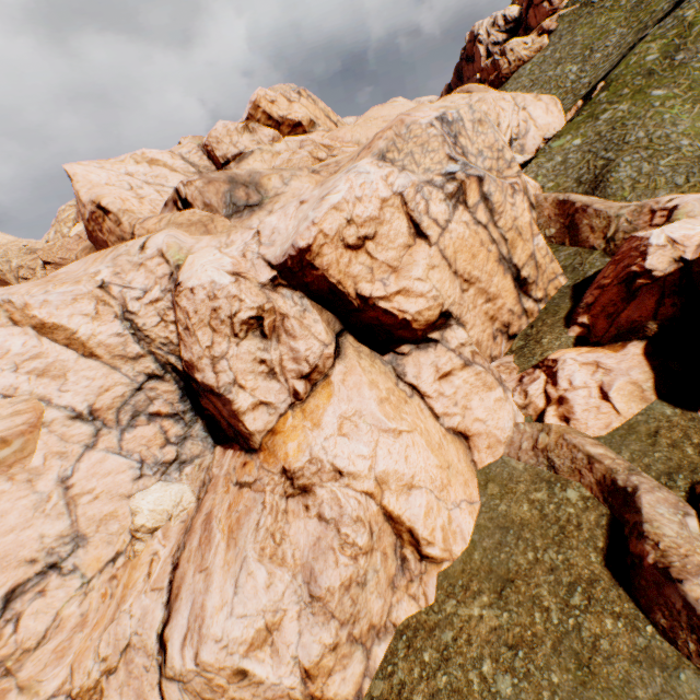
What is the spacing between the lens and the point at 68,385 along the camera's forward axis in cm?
2100

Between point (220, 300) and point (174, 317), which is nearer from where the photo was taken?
point (220, 300)

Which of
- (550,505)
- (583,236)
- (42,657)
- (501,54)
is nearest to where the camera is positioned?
(550,505)

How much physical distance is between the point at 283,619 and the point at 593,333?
22.2 metres

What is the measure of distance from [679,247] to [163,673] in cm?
3252

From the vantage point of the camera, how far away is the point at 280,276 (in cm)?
1936

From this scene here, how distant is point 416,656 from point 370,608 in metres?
2.26

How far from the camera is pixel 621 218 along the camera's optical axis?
82.7 ft

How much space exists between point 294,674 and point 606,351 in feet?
69.4

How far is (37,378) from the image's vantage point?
2061 centimetres

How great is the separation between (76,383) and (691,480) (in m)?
30.9

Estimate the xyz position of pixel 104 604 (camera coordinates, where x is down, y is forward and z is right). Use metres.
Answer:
(13.63, 18.77, -13.17)

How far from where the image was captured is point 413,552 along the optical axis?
50.9 ft

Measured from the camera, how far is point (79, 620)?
1856cm

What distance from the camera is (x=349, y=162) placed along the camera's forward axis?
24125mm

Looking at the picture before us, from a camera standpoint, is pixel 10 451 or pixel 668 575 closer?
pixel 668 575

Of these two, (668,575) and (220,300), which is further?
(220,300)

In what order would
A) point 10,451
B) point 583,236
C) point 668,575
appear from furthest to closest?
point 583,236 > point 10,451 > point 668,575

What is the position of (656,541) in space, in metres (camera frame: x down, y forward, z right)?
(6.56, 11.96, 10.48)

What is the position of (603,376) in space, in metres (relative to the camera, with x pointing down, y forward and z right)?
(1.39, 18.09, 13.09)

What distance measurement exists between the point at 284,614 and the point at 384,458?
7261mm

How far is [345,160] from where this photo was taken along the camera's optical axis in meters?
26.5

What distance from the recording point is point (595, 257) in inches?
1011
